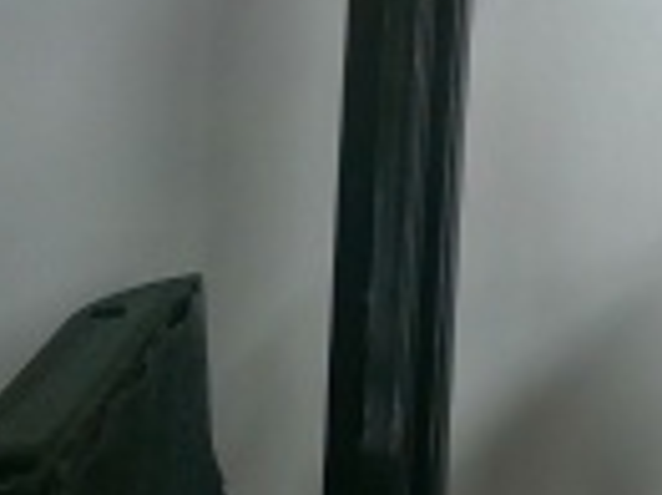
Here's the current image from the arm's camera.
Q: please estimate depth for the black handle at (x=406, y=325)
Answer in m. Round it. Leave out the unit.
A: 0.08
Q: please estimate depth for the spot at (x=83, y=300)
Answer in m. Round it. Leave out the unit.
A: 0.12
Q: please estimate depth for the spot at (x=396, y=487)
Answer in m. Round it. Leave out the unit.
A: 0.08
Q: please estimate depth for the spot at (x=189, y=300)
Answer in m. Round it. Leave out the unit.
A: 0.10
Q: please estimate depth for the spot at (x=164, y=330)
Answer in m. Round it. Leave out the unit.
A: 0.09
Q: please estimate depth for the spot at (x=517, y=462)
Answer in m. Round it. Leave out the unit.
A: 0.13
